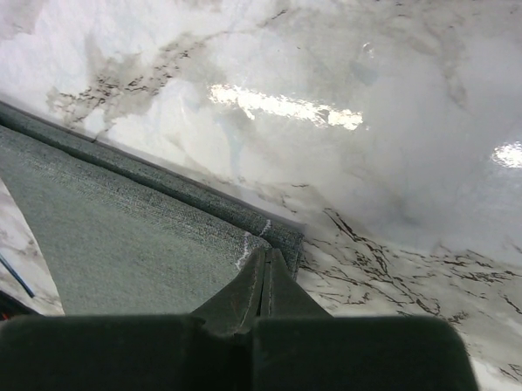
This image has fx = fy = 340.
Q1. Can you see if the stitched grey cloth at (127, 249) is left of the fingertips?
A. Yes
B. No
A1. A. Yes

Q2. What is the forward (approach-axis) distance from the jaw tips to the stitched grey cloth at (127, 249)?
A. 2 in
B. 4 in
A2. A. 2 in

